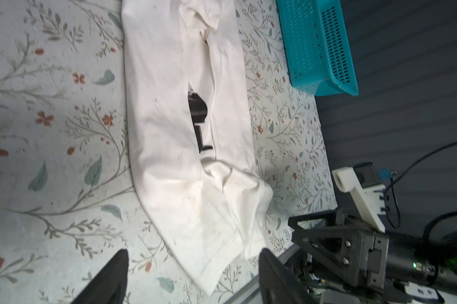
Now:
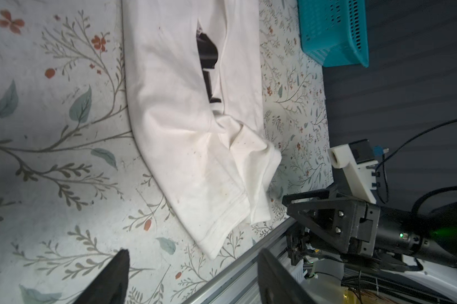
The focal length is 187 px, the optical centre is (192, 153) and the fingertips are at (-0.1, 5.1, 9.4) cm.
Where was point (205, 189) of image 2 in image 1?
[200, 229]
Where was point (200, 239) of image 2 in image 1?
[197, 278]
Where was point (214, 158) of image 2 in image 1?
[207, 200]
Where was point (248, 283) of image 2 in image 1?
out of view
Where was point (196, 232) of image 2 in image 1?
[192, 271]
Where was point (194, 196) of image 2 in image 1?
[190, 237]
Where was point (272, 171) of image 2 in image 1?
[265, 206]
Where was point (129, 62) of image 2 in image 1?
[131, 131]
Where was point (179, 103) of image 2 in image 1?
[173, 160]
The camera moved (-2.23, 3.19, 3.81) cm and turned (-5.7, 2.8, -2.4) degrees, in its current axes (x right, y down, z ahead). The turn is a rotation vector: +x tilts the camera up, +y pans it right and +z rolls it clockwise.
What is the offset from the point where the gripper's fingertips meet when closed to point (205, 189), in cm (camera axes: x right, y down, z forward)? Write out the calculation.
Match in image 1: (200, 229)
Lens distortion: small, but non-square pixels can throw off triangulation
Depth ≈ 23.5 cm
Right of the camera ≈ 1.7 cm
Down from the camera ≈ 4.2 cm
Offset = (right, down, depth) - fingertips = (1.7, 4.2, 23.5) - (-0.1, 5.1, 9.4) = (1.8, -0.9, 14.1) cm
If I closed now, would that point be between the fingertips? no
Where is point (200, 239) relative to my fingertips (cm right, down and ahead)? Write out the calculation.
Match in image 1: (197, 278)
Lens distortion: small
Without the rotation = (197, 278) rotated by (5.7, -2.8, 2.4) degrees = (183, 253)
Parallax in x = 183 - 200 = -17 px
Pixels from centre = 183 - 192 = -9 px
Depth = (focal length · move right - pixels from centre · move ahead) / parallax = (187 · (-2.23) - (-9) · 3.81) / (-17) = (-417.01 - (-34.29)) / (-17) = -382.72 / (-17) = 22.5 cm
Right of the camera ≈ 1.0 cm
Down from the camera ≈ 9.7 cm
Offset = (right, down, depth) - fingertips = (1.0, 9.7, 22.5) - (-0.1, 5.1, 9.4) = (1.1, 4.6, 13.1) cm
If I closed now, would that point be between the fingertips? no
